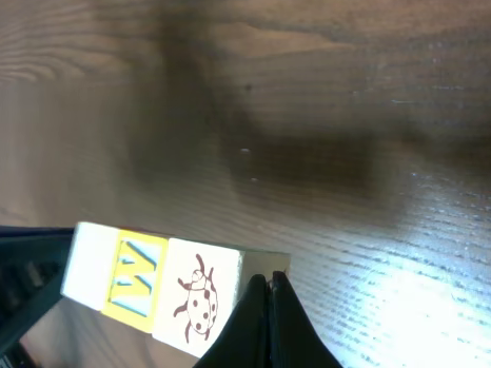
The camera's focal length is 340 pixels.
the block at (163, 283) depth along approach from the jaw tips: 1.1 cm
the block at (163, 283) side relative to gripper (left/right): Left
